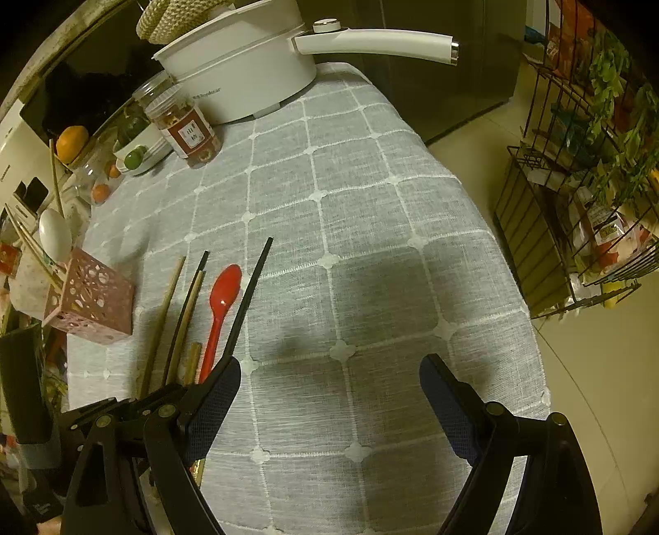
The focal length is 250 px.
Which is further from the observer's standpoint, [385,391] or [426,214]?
[426,214]

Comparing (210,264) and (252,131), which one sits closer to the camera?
(210,264)

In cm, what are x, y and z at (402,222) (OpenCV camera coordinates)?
(5.7, -5.4, 19.3)

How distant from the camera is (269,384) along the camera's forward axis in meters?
0.17

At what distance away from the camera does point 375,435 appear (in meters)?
0.14

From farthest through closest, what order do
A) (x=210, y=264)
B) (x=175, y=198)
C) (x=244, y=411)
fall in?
(x=175, y=198) → (x=210, y=264) → (x=244, y=411)

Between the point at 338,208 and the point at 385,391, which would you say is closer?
the point at 385,391

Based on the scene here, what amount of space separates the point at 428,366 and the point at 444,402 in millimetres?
19

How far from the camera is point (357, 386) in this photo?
15.7 centimetres

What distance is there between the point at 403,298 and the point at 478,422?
11.5cm

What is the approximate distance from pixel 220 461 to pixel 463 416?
0.18m

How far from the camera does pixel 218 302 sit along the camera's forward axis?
0.642 feet

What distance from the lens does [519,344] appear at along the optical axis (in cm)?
13.9

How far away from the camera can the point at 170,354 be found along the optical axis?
0.637 feet

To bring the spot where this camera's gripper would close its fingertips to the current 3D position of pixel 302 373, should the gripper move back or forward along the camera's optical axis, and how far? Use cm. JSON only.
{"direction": "forward", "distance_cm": 3.8}

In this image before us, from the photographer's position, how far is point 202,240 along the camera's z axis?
233mm

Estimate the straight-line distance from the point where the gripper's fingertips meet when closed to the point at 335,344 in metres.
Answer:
0.04

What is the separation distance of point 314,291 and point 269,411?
0.311 ft

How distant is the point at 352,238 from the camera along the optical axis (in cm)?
19.8

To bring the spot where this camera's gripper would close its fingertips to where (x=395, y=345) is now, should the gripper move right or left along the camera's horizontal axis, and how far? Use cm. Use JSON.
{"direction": "right", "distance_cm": 4.1}

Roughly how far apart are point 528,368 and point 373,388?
0.369ft

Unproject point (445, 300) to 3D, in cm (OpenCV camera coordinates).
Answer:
(8.0, 0.8, 16.4)

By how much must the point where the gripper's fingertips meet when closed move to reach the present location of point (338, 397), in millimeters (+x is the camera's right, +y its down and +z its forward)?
(4, 35, 27)

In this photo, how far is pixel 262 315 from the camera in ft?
0.62

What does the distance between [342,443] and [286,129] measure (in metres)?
0.33

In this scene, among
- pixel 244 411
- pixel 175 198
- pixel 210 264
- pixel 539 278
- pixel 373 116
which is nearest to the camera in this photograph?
pixel 244 411

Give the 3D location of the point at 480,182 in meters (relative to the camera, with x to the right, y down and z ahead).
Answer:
(0.401, -0.287, 0.552)
